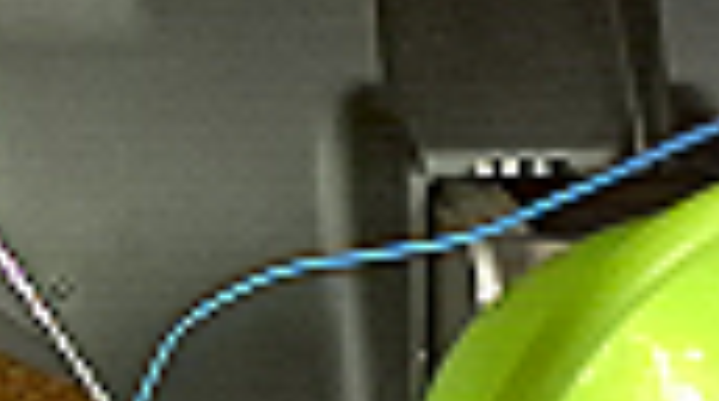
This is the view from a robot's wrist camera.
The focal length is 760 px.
[INFO] depth offset the point at 714,321 relative to the point at 706,229: 4 cm
[INFO] viewer distance to the point at 204,263: 40 cm
[INFO] the point at 388,338 camera range: 40 cm
[INFO] the point at 263,363 camera distance: 40 cm
[INFO] the point at 338,171 z distance from camera: 42 cm
